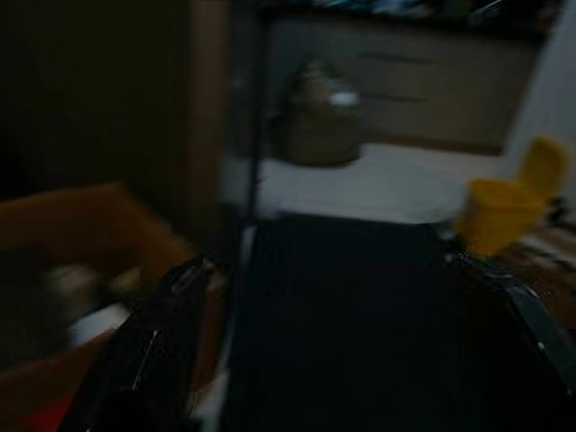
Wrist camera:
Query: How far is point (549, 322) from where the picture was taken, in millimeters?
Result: It's 73mm away.
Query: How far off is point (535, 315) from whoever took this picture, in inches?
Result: It's 2.9in away.
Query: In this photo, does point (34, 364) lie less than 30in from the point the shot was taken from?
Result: Yes.
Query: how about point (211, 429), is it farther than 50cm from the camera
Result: Yes.
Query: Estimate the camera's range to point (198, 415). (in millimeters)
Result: Roughly 915mm from the viewpoint.
